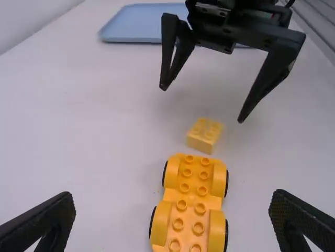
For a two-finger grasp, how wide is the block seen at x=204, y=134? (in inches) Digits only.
1.3
